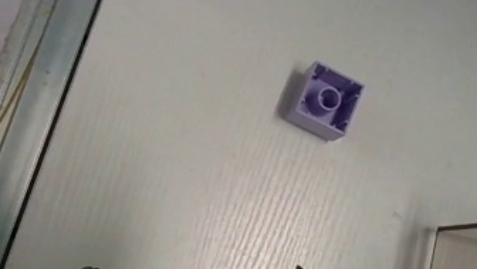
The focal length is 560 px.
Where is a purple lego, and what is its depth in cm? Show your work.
Position in the image: (322, 110)
Edges: (310, 132), (338, 75)
Size in pixels = sqrt((338 - 310)^2 + (132 - 75)^2) = 64 px
True size ≈ 3.6 cm
Depth = focal length * true size / size in pixels = 560 * 3.6 / 64 = 31.5 cm
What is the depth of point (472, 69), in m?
0.347
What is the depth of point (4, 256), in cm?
29.4
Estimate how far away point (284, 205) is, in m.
0.321
